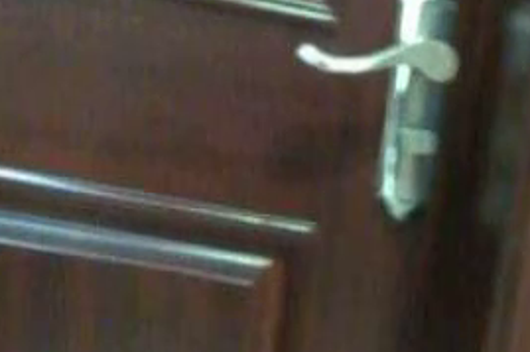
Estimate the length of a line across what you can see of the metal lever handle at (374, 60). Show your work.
True size ≈ 12.0 cm
Edges: (302, 60), (458, 60)
Size in the image = 458 - 302 = 156 px
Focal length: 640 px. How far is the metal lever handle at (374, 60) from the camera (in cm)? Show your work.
Depth = focal length × true size / size in the image = 640 × 12.0 / 156 = 49.2 cm
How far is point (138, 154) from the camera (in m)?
0.53
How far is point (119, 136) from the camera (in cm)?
52.8
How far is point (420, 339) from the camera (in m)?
0.57
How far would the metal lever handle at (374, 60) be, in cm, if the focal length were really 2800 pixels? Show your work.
Depth = focal length × true size / size in the image = 2800 × 12.0 / 156 = 215.4 cm
